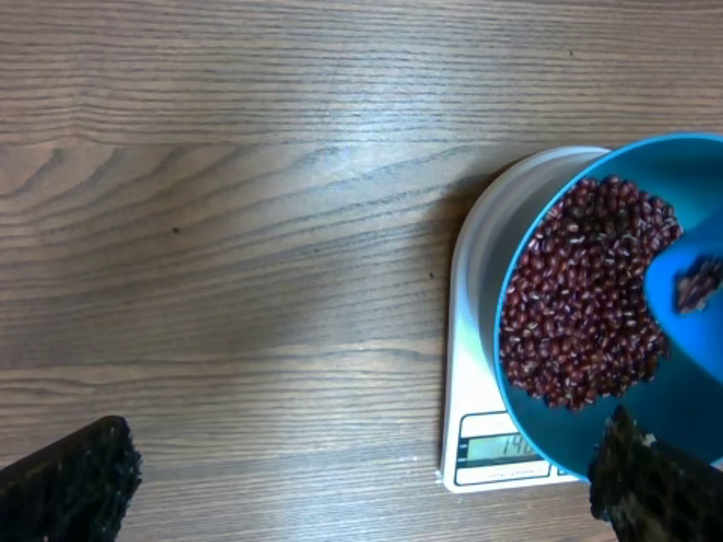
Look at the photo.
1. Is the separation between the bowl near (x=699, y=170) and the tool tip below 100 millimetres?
No.
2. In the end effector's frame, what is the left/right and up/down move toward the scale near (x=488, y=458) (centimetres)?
It's 7.5 centimetres right and 17.7 centimetres down.
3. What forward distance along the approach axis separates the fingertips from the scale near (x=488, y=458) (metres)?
0.161 metres ahead.
